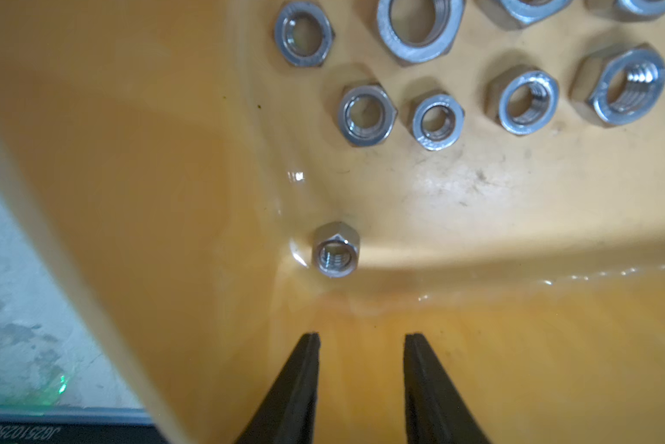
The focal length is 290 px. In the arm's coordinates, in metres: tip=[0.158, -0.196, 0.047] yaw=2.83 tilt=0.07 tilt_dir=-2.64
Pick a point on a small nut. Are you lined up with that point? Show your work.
Small nut: at (336, 251)
Going straight down, the gripper lands at: (361, 261)
Offset right in the picture ≈ -0.011 m
Offset up in the picture ≈ 0.006 m
Picture right, in the arm's axes = (cos(yaw), sin(yaw)) = (cos(2.83), sin(2.83)) = (-0.952, 0.307)
Picture up, in the arm's axes = (-sin(yaw), cos(yaw)) = (-0.307, -0.952)
Move = offset right × picture right + offset up × picture up = -0.011 × (-0.952, 0.307) + 0.006 × (-0.307, -0.952) = (0.009, -0.009) m
New position = tip + move = (0.158, -0.196) + (0.009, -0.009) = (0.167, -0.205) m
Length of the move = √(0.009² + (-0.009)²) = 0.013 m
Lined up (within 0.02 m)? 0.013 < 0.02, so yes
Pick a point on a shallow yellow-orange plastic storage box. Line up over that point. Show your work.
Shallow yellow-orange plastic storage box: at (580, 257)
Going straight down, the gripper lands at: (361, 261)
Offset right in the picture ≈ 0.106 m
Offset up in the picture ≈ -0.003 m
Picture right, in the arm's axes = (cos(yaw), sin(yaw)) = (cos(2.83), sin(2.83)) = (-0.952, 0.307)
Picture up, in the arm's axes = (-sin(yaw), cos(yaw)) = (-0.307, -0.952)
Move = offset right × picture right + offset up × picture up = 0.106 × (-0.952, 0.307) + (-0.003) × (-0.307, -0.952) = (-0.100, 0.035) m
New position = tip + move = (0.158, -0.196) + (-0.100, 0.035) = (0.058, -0.161) m
Length of the move = √((-0.100)² + 0.035²) = 0.106 m
Lined up to begin with (within 0.02 m)? 0.106 ≥ 0.02, so no
